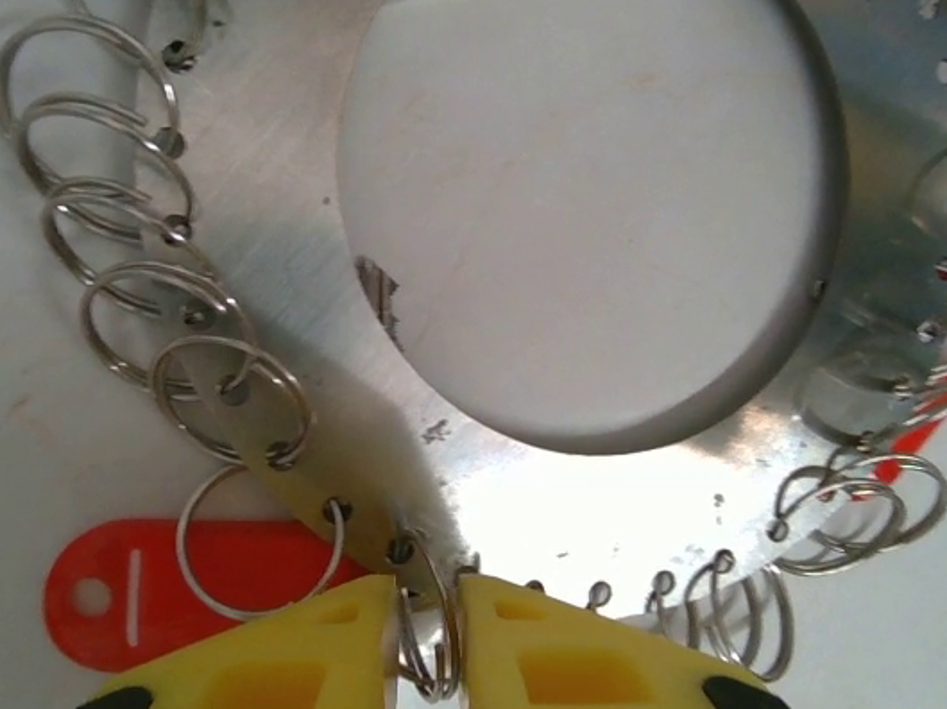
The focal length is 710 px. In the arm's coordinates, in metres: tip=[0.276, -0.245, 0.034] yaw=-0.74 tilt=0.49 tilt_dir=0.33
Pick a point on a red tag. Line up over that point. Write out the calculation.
Red tag: pixel (122, 607)
Going straight down, the gripper lands at: (408, 579)
Error right in the image ≈ -0.040 m
Error up in the image ≈ -0.002 m
Image right, in the arm's axes = (cos(yaw), sin(yaw)) = (cos(-0.74), sin(-0.74)) = (0.738, -0.674)
Image up, in the arm's axes = (-sin(yaw), cos(yaw)) = (0.674, 0.738)
Move = error right × image right + error up × image up = -0.040 × (0.738, -0.674) + (-0.002) × (0.674, 0.738) = (-0.031, 0.025) m
Target = tip + move = (0.276, -0.245) + (-0.031, 0.025) = (0.245, -0.220) m
Distance to move = √((-0.031)² + 0.025²) = 0.040 m
Lined up before moving (within 0.02 m)? 0.040 ≥ 0.02, so no
